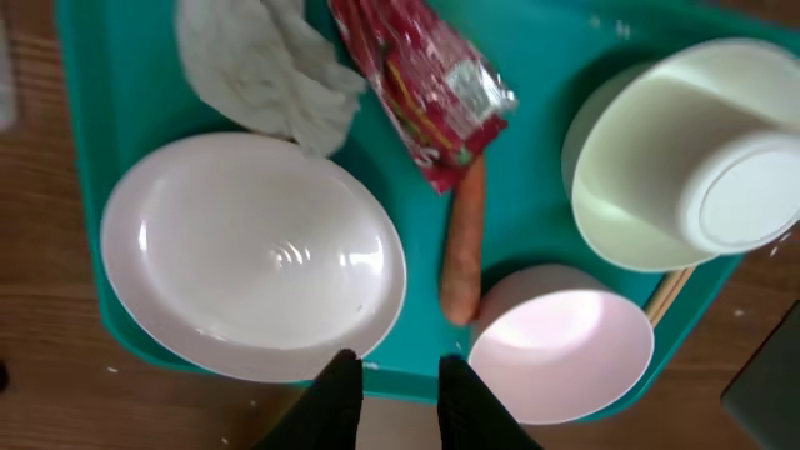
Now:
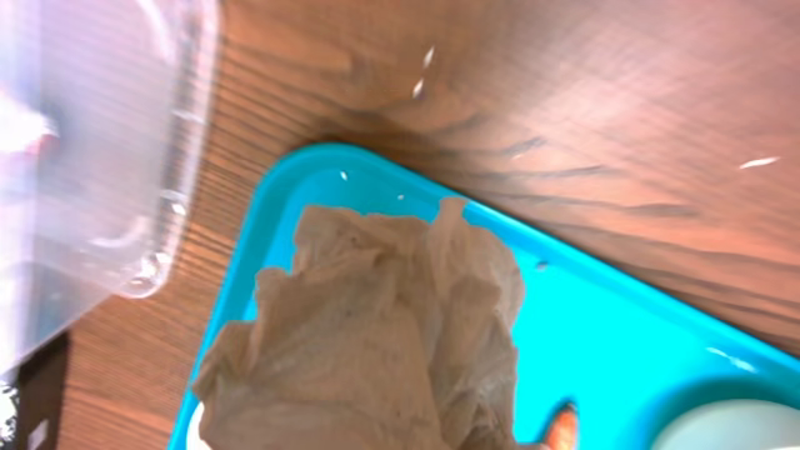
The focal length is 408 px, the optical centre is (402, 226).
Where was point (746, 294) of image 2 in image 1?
out of view
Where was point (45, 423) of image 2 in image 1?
out of view
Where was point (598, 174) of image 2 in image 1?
out of view
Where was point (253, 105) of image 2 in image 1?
out of view
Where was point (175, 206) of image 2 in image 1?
out of view
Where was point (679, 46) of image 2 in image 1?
out of view
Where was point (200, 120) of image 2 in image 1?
out of view
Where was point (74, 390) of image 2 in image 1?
out of view
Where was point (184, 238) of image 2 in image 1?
[15, 53]
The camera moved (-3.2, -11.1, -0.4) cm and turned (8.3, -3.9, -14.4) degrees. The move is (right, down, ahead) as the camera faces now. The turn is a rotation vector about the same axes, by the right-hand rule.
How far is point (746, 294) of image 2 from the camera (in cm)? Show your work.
Same point in image 1: out of view, so can't triangulate
Estimated depth ≈ 20.8 cm
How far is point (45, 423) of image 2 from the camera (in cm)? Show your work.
Same point in image 1: out of view, so can't triangulate
Estimated depth ≈ 28.9 cm
